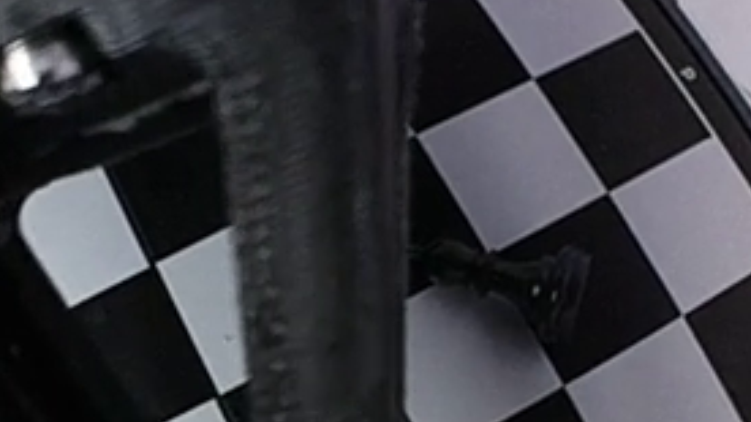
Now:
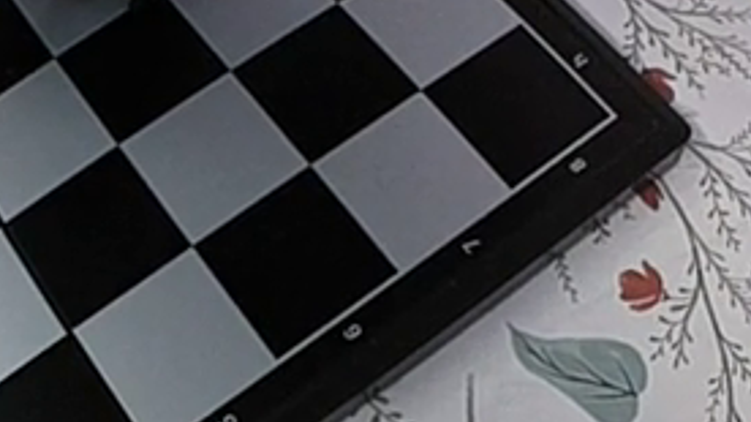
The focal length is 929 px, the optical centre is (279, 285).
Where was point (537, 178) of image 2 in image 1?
out of view
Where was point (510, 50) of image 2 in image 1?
out of view
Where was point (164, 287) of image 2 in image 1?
out of view
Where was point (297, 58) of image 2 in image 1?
out of view
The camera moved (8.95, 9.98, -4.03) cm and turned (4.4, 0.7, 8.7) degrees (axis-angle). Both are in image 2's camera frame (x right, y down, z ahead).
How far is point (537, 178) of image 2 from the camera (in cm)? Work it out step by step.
Match in image 1: out of view, so can't triangulate
Depth ≈ 19.8 cm
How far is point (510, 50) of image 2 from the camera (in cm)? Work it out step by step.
Match in image 1: out of view, so can't triangulate
Depth ≈ 20.9 cm
